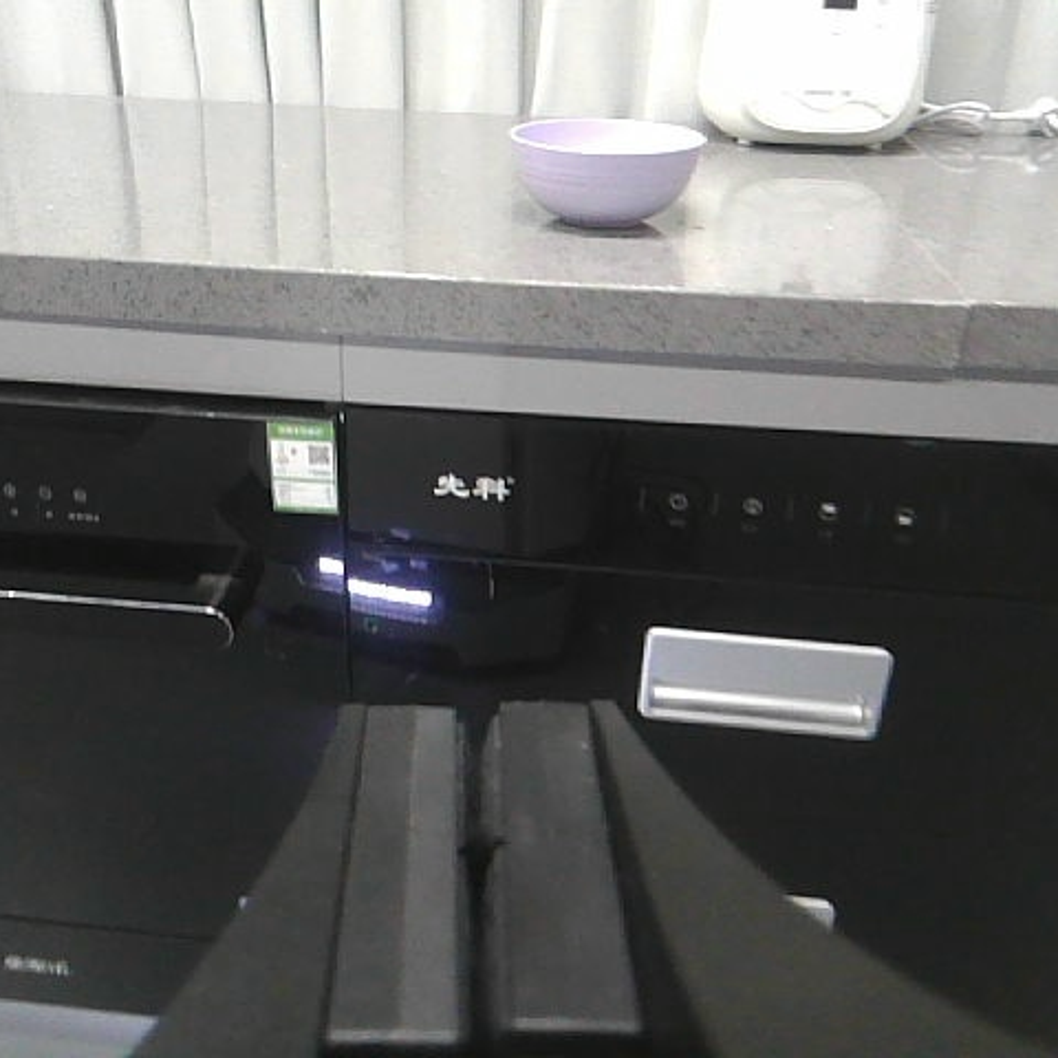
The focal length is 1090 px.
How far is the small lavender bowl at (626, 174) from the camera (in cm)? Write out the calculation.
Physical span ≈ 11.7 cm
Edge pixels: (519, 174), (693, 174)
Span in pixels = 693 - 519 = 174 px
Depth = focal length * physical span / span in pixels = 1090 * 11.7 / 174 = 73.3 cm
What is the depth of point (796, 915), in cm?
7.9
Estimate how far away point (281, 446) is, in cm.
71.3
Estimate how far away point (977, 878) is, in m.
0.818
